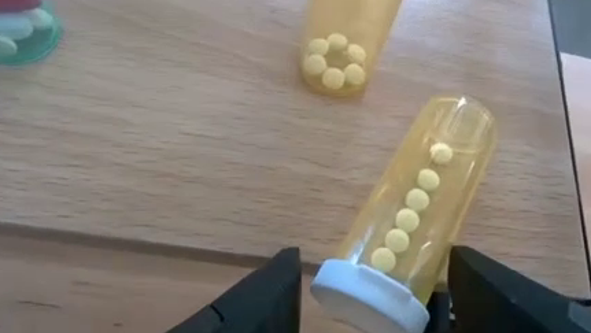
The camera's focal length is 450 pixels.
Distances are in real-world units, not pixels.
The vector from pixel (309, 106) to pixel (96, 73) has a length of 6 cm.
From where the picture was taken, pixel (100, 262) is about 25 cm away.
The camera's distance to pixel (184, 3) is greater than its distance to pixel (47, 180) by 3 cm.
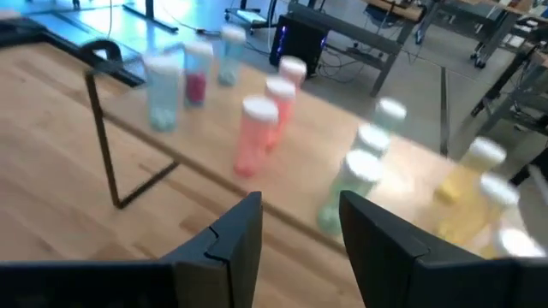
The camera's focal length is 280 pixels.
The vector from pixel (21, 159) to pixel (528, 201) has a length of 298 cm.
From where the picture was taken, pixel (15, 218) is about 30 cm away.
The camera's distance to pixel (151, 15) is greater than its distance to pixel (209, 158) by 283 cm.
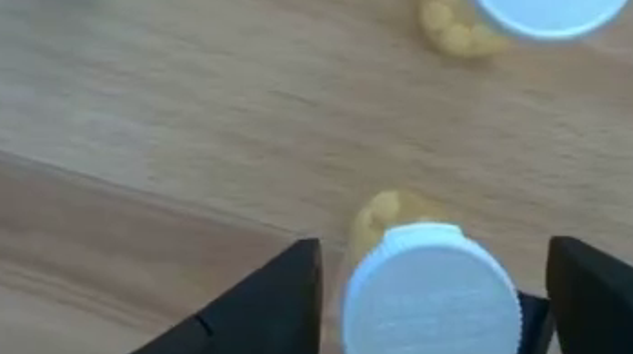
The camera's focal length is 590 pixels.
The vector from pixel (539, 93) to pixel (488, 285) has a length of 8 cm.
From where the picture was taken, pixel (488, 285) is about 8 cm away.
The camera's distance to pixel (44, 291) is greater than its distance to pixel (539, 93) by 17 cm.
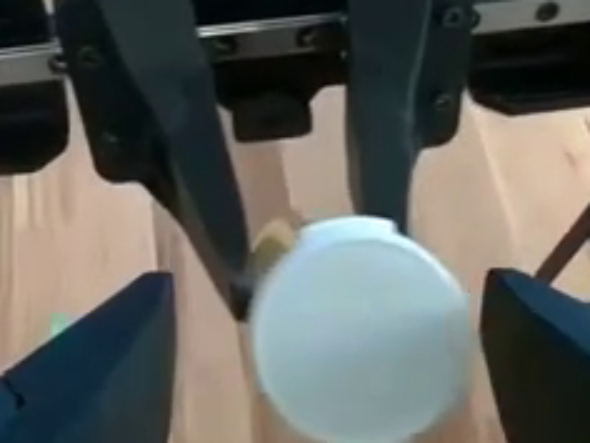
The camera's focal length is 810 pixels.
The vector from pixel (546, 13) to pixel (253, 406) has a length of 34 cm.
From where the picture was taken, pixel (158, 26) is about 15 cm away.
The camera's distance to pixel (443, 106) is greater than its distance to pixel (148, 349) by 9 cm.
